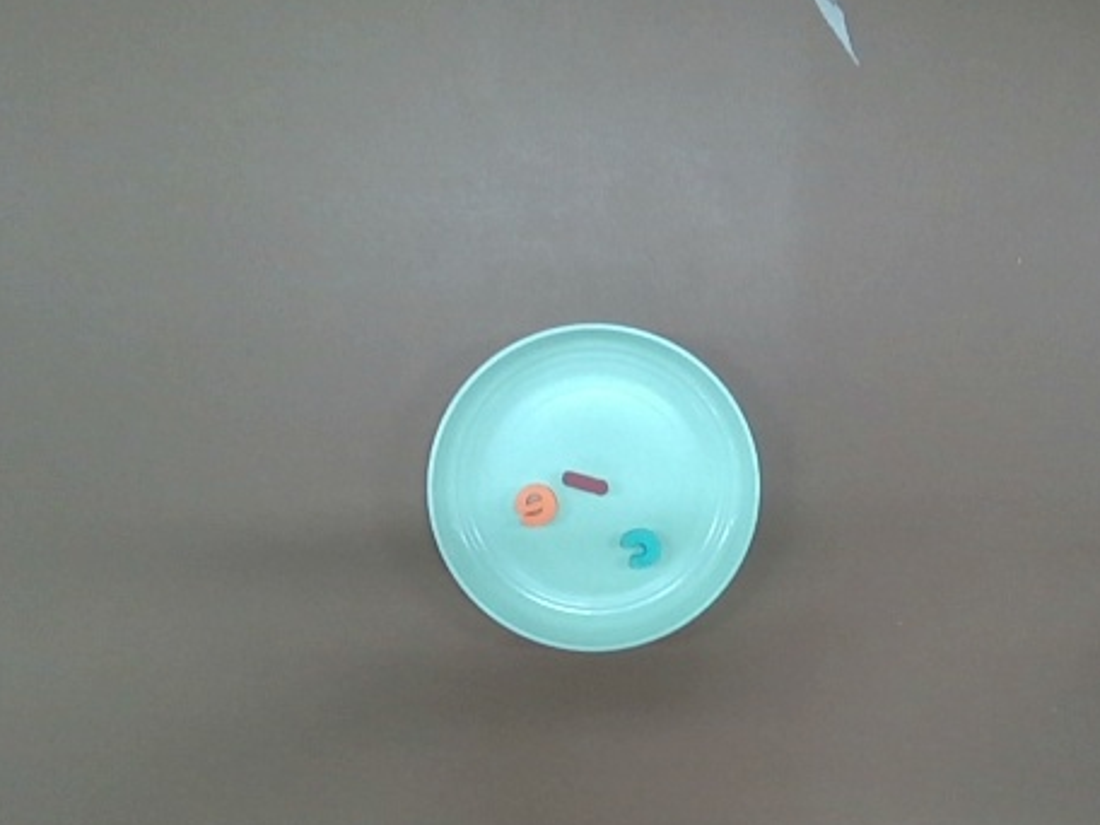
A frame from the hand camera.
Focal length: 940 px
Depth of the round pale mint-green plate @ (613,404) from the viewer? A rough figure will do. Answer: Depth: 0.57 metres.
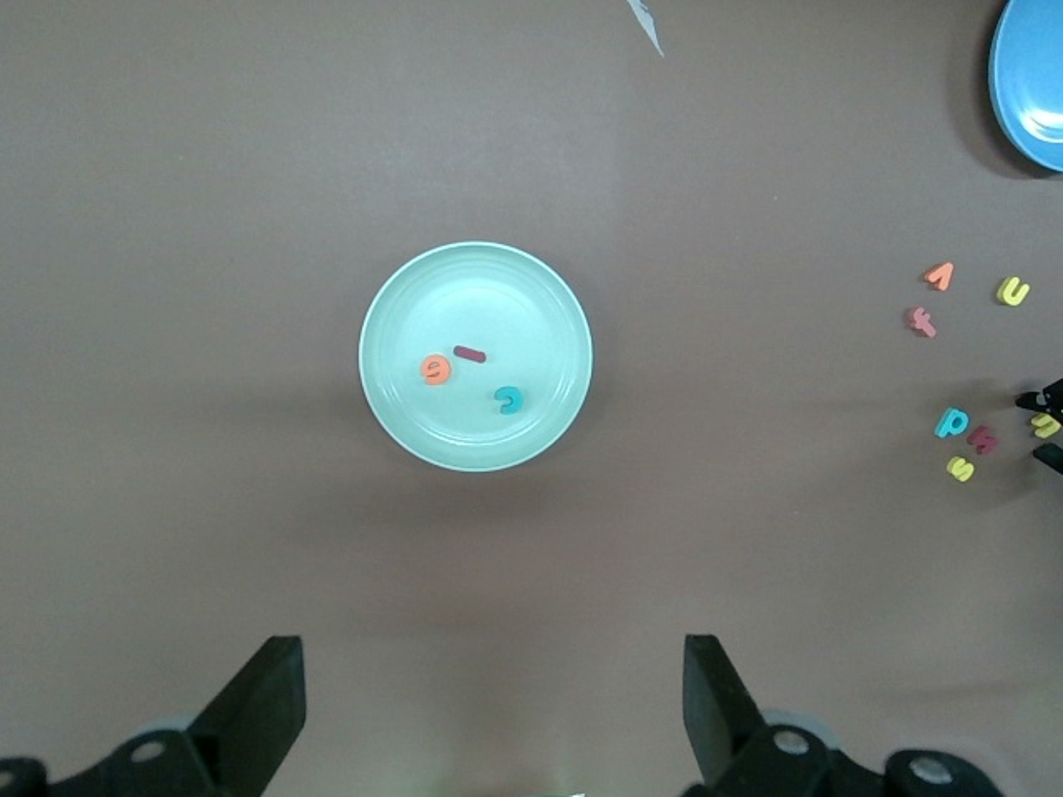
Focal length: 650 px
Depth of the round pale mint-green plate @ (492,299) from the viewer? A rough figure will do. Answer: Depth: 0.56 metres.
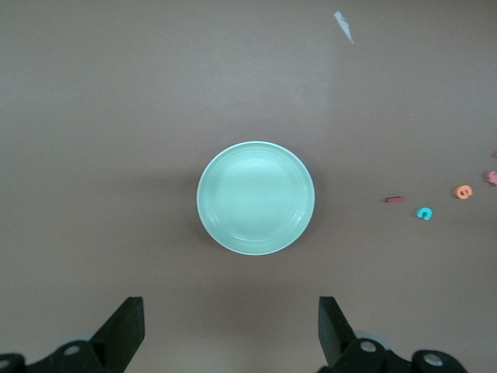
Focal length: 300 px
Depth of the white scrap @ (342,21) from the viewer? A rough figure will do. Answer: Depth: 0.47 metres.
